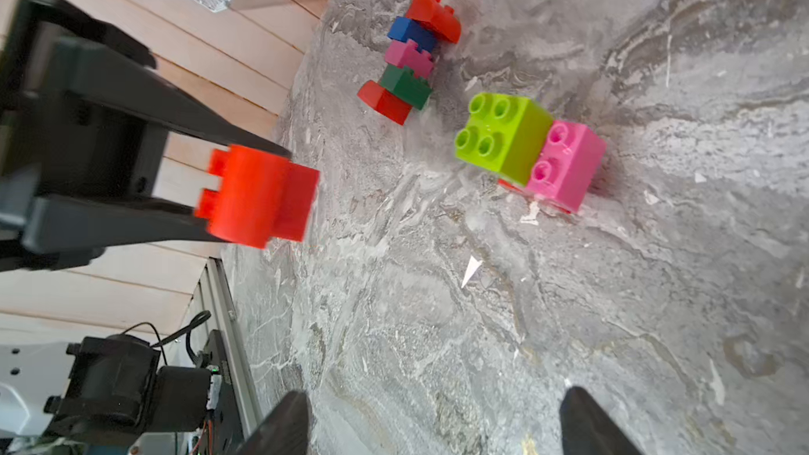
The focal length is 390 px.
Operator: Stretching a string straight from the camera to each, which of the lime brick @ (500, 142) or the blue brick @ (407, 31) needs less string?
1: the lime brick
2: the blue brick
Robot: 1
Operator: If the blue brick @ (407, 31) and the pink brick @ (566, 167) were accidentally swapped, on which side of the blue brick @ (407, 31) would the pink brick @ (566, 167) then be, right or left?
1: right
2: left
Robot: 2
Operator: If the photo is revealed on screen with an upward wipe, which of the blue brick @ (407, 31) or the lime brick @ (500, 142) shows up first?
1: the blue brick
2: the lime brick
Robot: 2
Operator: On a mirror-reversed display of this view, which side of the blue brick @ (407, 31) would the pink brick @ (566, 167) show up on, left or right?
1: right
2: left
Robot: 2
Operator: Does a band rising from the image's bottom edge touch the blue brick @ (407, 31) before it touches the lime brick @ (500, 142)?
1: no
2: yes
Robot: 1
